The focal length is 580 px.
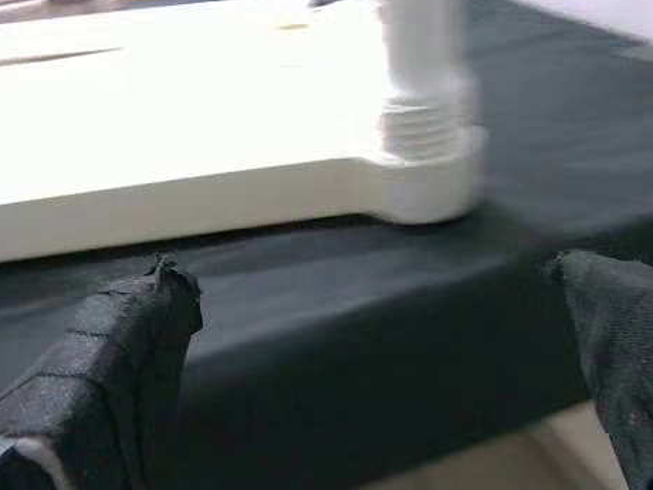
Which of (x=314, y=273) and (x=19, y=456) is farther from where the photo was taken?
(x=314, y=273)

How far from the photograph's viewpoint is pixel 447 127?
249 millimetres

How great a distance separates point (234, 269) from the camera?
27.3cm

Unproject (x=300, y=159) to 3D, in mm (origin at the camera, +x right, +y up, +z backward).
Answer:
(-13, 41, -275)

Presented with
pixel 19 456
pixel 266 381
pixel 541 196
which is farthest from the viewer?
pixel 541 196

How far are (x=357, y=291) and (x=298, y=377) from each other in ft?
0.149

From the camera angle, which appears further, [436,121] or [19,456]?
[436,121]

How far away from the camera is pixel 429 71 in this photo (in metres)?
0.240

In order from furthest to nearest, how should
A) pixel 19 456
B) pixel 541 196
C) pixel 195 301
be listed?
1. pixel 541 196
2. pixel 195 301
3. pixel 19 456

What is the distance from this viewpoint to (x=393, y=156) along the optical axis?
26.3 cm

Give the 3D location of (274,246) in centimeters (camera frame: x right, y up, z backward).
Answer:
(-2.5, -0.1, -28.3)

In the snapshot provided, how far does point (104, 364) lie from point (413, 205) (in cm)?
21.4

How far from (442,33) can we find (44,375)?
21.3cm

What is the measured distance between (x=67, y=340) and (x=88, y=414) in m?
0.013

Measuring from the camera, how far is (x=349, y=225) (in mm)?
289

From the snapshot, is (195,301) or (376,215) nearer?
(195,301)

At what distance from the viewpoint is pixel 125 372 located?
74mm

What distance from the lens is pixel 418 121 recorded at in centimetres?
24.8

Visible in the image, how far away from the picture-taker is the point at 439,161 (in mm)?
256

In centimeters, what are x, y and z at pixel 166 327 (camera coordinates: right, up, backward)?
(-2.4, -1.3, -8.9)

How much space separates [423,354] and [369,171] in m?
0.087

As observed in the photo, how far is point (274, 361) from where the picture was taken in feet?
0.765
